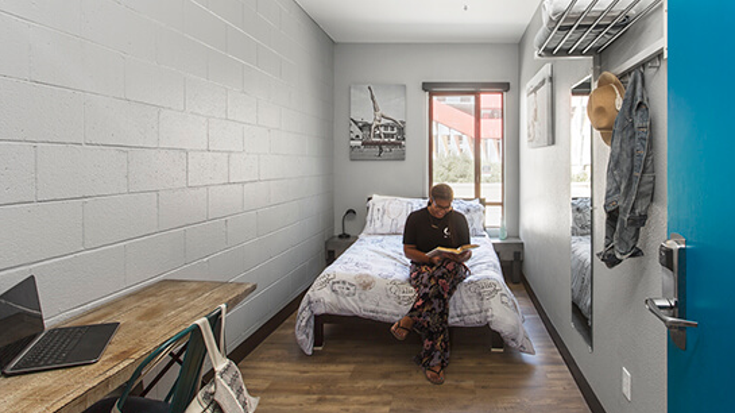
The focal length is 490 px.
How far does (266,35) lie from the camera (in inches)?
136

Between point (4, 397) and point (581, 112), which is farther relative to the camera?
point (581, 112)

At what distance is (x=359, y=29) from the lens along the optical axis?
485cm

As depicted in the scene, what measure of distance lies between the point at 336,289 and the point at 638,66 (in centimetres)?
215

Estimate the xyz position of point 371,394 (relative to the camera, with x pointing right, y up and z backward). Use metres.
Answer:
(0.02, -1.04, -2.71)

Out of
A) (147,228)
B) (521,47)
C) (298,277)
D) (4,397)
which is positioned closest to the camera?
(4,397)

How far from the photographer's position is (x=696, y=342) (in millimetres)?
920

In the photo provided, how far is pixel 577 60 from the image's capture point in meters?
2.72

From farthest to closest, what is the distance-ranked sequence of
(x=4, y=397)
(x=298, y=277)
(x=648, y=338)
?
1. (x=298, y=277)
2. (x=648, y=338)
3. (x=4, y=397)

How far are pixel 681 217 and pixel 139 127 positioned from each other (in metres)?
1.97

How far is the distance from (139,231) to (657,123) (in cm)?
203

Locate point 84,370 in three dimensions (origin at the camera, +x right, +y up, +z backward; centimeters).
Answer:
(-70, -41, -123)

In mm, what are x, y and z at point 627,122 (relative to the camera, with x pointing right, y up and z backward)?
(921, 298, -1704)

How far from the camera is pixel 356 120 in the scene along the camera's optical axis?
17.5ft

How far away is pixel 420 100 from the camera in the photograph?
5.33 meters

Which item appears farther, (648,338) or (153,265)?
(153,265)

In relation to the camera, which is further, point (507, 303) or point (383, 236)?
point (383, 236)

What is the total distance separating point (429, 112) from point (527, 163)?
1298mm

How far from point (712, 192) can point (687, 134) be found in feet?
0.48

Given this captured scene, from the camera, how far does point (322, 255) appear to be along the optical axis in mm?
4976

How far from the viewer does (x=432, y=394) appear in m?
2.69

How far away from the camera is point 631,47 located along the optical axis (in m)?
1.87

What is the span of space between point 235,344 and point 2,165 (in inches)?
73.1
